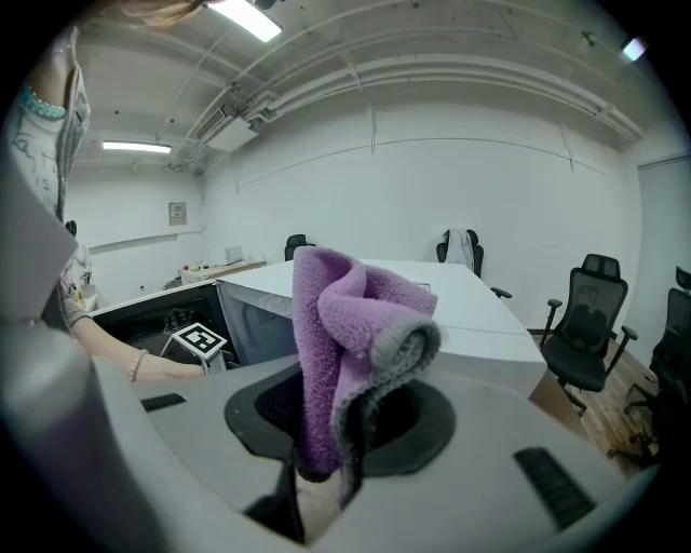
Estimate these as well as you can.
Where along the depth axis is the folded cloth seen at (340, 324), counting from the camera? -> 0.07 m.
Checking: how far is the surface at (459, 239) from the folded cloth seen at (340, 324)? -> 1.78 m.
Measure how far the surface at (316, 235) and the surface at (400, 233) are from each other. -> 1.08 m.
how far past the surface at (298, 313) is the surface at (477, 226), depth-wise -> 1.31 m.
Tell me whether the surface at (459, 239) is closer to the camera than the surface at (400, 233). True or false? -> True.
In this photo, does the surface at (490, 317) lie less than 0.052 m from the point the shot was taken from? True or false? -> False.
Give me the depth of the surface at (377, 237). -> 1.85 m.
